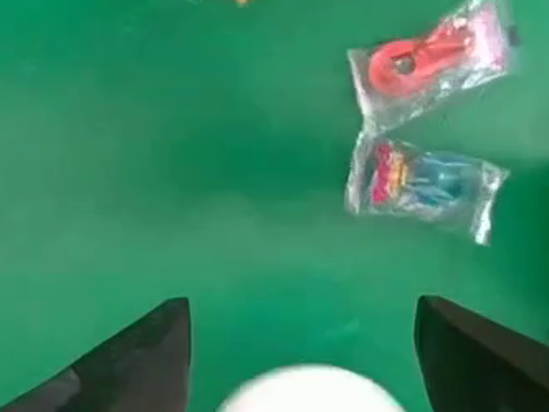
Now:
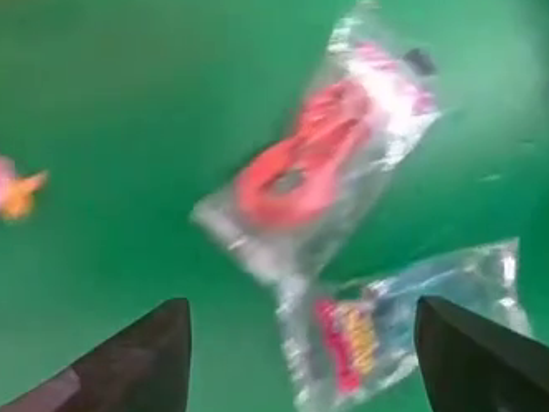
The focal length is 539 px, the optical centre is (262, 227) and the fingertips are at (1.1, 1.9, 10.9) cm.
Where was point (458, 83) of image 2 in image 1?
[525, 60]
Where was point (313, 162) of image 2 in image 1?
[423, 61]
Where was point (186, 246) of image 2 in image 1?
[328, 71]
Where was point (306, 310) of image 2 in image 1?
[372, 146]
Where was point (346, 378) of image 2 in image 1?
[376, 194]
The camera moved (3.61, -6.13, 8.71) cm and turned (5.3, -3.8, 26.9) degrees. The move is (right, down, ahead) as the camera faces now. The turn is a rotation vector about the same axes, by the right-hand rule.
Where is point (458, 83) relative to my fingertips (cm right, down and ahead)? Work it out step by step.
In image 1: (525, 60)
Lens distortion: small
With the camera's turn undone = (525, 60) rotated by (-5.3, 3.8, -26.9) degrees = (466, 0)
Parallax in y = 0 − 83 = -83 px
Pixels from centre = 0 − 227 = -227 px
Depth = (focal length × move down − pixels from centre × move ahead) ÷ parallax = (539 × (-6.13) − (-227) × 8.71) ÷ (-83) = (-3304.07 − (-1977.17)) ÷ (-83) = -1326.9 ÷ (-83) = 16.0 cm
Right of the camera = (x − centre x) × depth ÷ focal length = (458 − 262) × 16.0 ÷ 539 = 5.8 cm
Down from the camera = (y − centre y) × depth ÷ focal length = (83 − 227) × 16.0 ÷ 539 = -4.3 cm
Offset = (right, down, depth) − fingertips = (5.8, -4.3, 16.0) − (1.1, 1.9, 10.9) = (4.7, -6.2, 5.1) cm
Between the fingers? no
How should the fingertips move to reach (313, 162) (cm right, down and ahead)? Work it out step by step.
In image 1: (423, 61)
Lens distortion: small
With the camera's turn undone = (423, 61) rotated by (-5.3, 3.8, -26.9) degrees = (375, 49)
Parallax in y = 49 − 162 = -113 px
Pixels from centre = 49 − 227 = -178 px
Depth = (focal length × move down − pixels from centre × move ahead) ÷ parallax = (539 × (-6.13) − (-178) × 8.71) ÷ (-113) = (-3304.07 − (-1550.38)) ÷ (-113) = -1753.69 ÷ (-113) = 15.5 cm
Right of the camera = (x − centre x) × depth ÷ focal length = (313 − 262) × 15.5 ÷ 539 = 1.5 cm
Down from the camera = (y − centre y) × depth ÷ focal length = (162 − 227) × 15.5 ÷ 539 = -1.9 cm
Offset = (right, down, depth) − fingertips = (1.5, -1.9, 15.5) − (1.1, 1.9, 10.9) = (0.4, -3.8, 4.6) cm
Between the fingers? no
